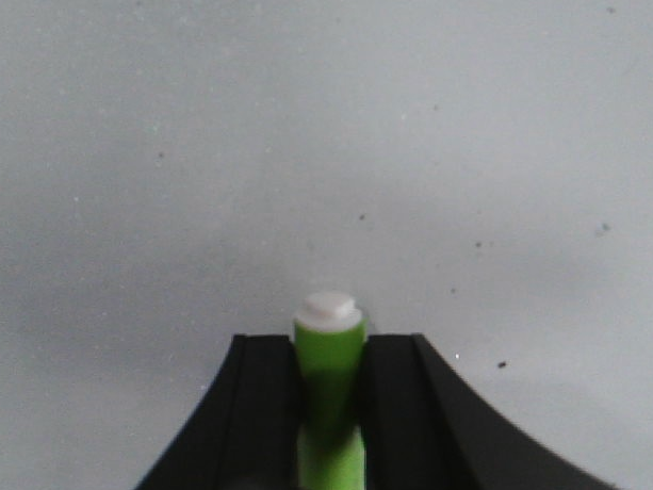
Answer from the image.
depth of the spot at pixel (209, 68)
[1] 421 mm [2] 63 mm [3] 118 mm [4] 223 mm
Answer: 3
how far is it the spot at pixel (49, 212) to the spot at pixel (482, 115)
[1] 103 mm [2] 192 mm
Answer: 1
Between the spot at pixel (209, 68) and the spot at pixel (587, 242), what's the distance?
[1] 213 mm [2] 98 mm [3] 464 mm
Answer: 2
